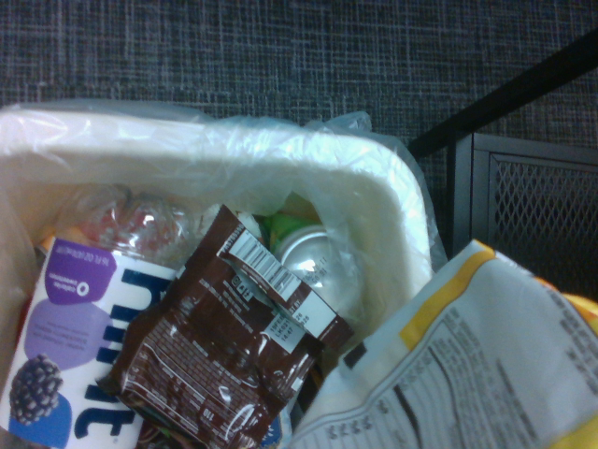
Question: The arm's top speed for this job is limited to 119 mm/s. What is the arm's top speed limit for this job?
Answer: 119 mm/s

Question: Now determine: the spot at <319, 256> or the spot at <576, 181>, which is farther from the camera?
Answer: the spot at <576, 181>

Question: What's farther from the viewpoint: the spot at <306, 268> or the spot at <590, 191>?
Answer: the spot at <590, 191>

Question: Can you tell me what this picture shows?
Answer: It shows a lined waste bin on a dark carpet, filled with rubbish such as a hint carton or bottle with a blackberry on it, a brown wrapper and a silver can end, with a white and yellow bag at the lower right.

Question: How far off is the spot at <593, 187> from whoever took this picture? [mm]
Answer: 626 millimeters

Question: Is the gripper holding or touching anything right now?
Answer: No gripper fingers can be clearly seen, so I can't tell that it is holding anything.

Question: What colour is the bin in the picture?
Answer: White or cream

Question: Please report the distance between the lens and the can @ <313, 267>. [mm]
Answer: 308 millimeters

